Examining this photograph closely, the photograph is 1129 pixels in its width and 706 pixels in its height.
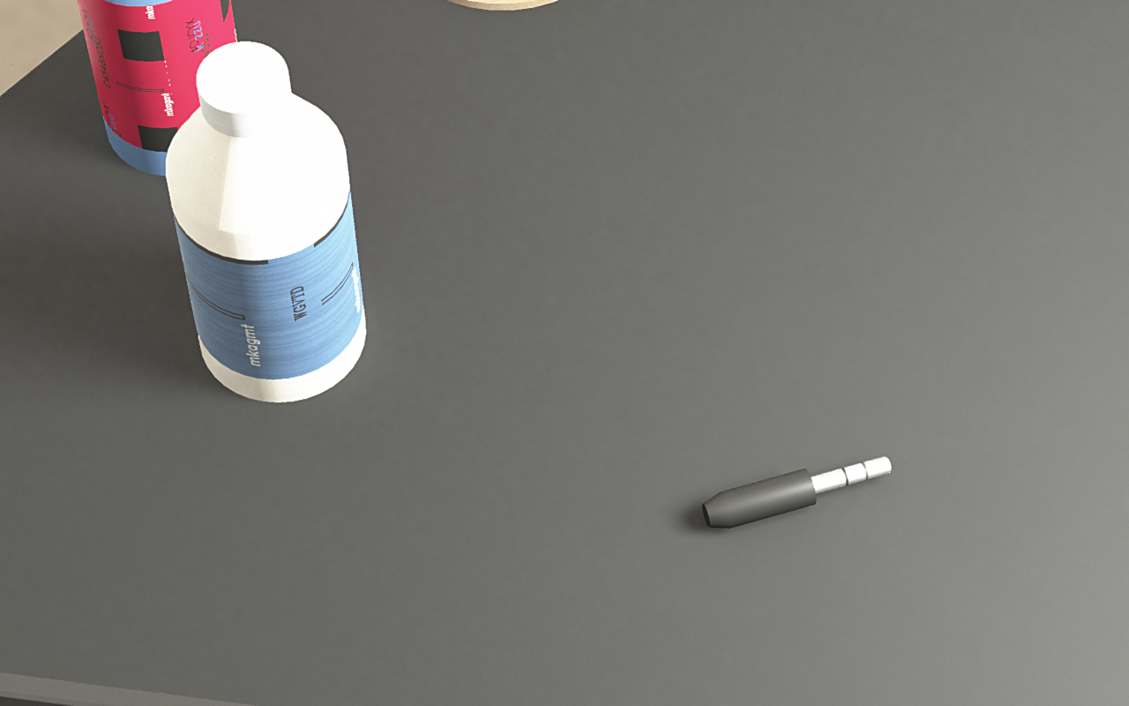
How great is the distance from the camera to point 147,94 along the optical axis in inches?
41.75

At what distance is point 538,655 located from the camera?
984mm

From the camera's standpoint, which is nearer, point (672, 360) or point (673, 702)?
point (673, 702)

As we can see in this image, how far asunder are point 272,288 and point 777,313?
0.643 ft

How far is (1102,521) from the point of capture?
3.319 feet

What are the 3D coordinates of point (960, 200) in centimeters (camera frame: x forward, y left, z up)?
(109.1, -15.1, 5.8)

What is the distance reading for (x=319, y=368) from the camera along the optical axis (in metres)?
1.032

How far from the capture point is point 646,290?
42.09 inches

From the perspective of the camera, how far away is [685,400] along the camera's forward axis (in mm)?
1042

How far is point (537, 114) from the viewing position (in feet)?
3.664

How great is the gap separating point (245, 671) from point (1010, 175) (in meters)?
0.351

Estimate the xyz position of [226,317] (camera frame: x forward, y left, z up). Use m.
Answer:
(1.003, 0.118, 0.013)

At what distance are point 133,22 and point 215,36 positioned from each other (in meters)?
0.037

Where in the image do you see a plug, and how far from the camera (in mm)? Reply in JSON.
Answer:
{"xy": [783, 493], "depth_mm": 1004}

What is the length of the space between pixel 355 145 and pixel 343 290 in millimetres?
114

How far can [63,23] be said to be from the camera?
5.408 ft

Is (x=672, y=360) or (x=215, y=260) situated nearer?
(x=215, y=260)

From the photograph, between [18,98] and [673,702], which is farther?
[18,98]
